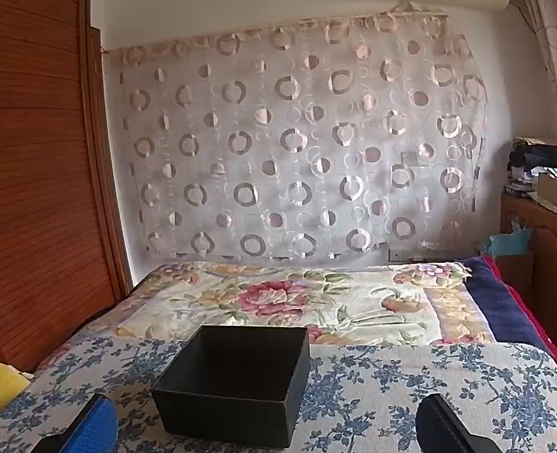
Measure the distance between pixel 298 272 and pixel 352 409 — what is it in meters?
1.221

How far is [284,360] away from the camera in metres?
0.388

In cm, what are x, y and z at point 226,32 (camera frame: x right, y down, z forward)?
(-30.4, -123.5, 208.7)

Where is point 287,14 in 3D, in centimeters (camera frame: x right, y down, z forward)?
(6.5, -133.3, 203.5)

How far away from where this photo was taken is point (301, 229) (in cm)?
227.0

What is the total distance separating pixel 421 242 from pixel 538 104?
1.270 meters

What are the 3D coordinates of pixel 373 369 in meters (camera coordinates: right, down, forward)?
(0.110, 0.158, 0.387)

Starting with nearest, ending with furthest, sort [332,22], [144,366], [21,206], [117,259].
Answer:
[144,366] < [21,206] < [117,259] < [332,22]

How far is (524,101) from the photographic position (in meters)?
1.891

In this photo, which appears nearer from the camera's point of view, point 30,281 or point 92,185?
point 30,281

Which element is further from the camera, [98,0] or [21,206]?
[98,0]

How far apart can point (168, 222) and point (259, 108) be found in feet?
3.072

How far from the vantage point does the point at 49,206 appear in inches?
43.12

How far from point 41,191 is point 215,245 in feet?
4.553

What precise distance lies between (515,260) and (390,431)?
5.733 ft

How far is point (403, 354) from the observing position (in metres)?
0.407

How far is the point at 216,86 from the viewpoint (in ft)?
7.087

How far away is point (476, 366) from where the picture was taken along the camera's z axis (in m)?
0.361

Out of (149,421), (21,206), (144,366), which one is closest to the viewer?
(149,421)

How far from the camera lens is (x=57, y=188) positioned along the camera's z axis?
1.136 m

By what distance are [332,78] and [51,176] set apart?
1602 mm

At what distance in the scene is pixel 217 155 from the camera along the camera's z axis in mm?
2244

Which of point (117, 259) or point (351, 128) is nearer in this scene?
point (117, 259)
